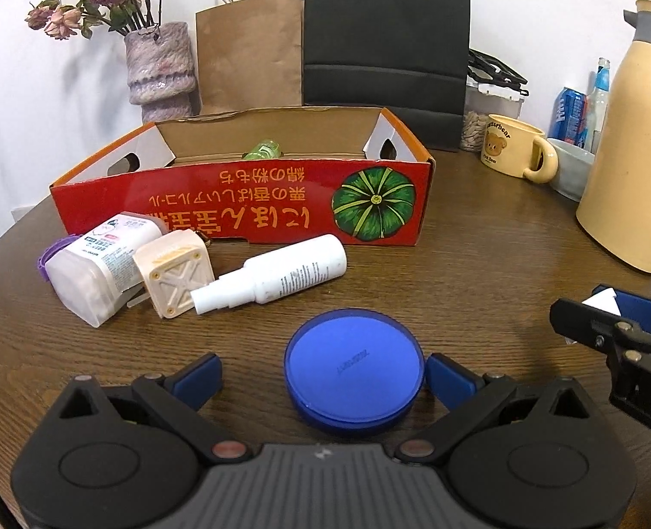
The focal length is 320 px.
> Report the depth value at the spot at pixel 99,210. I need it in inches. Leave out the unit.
8.8
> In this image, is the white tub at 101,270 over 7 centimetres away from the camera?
Yes.
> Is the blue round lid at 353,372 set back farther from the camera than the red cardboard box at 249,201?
No.
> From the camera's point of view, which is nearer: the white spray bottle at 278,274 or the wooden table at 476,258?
white spray bottle
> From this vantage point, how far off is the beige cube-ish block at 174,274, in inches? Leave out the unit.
6.8
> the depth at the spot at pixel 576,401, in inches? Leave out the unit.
2.7
